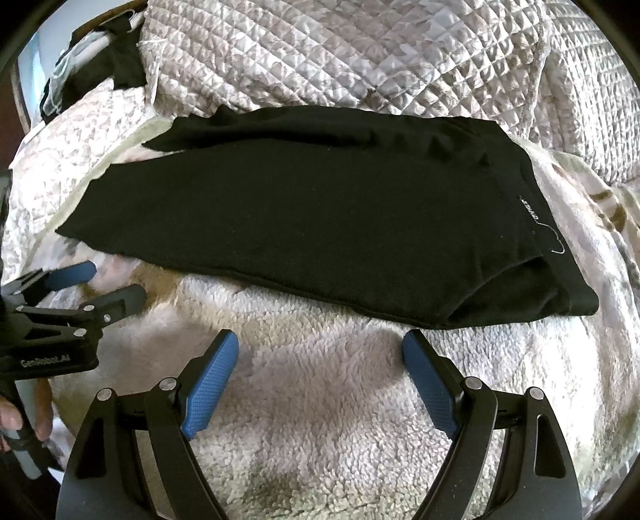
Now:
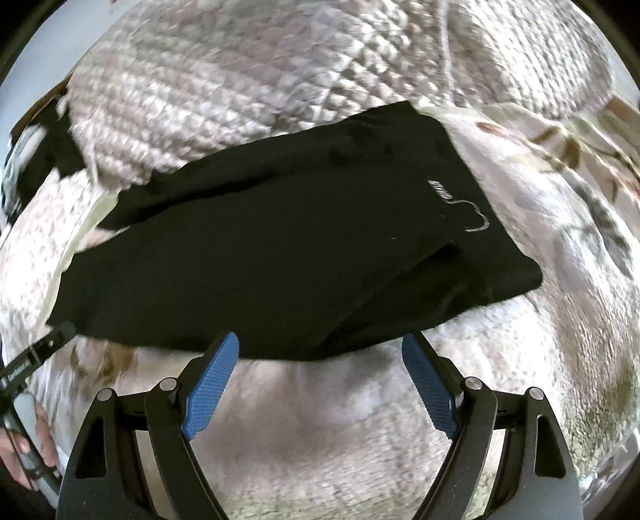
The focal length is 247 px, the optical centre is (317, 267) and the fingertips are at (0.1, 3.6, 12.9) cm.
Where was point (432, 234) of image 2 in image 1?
[527, 245]
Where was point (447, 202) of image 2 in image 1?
[536, 222]
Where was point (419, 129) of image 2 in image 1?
[508, 152]
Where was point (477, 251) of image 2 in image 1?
[560, 269]
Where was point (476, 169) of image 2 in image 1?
[551, 203]
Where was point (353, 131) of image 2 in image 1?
[450, 132]
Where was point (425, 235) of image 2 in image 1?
[522, 243]
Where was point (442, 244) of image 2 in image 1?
[535, 255]
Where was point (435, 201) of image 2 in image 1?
[527, 218]
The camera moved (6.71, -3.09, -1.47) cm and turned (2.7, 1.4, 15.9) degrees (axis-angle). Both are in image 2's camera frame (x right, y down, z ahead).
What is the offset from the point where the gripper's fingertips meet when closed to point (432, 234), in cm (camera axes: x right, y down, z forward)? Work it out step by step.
Same point in image 1: (527, 245)
Lens distortion: too large to triangulate
Depth by eye: about 15.4 cm
Right of the camera: about 7.9 cm
Down from the camera: about -2.3 cm
From the fingertips = (right, down, depth) - fingertips = (7.9, -2.3, 15.4) - (0.1, 3.6, 12.9) = (7.8, -5.9, 2.5) cm
Between the fingers? no
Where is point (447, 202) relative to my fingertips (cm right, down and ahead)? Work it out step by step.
Same point in image 1: (536, 222)
Lens distortion: too large to triangulate
Depth by eye: about 17.1 cm
Right of the camera: about 10.2 cm
Down from the camera: about -5.2 cm
From the fingertips = (right, down, depth) - fingertips = (10.2, -5.2, 17.1) - (0.1, 3.6, 12.9) = (10.1, -8.8, 4.2) cm
Between the fingers? no
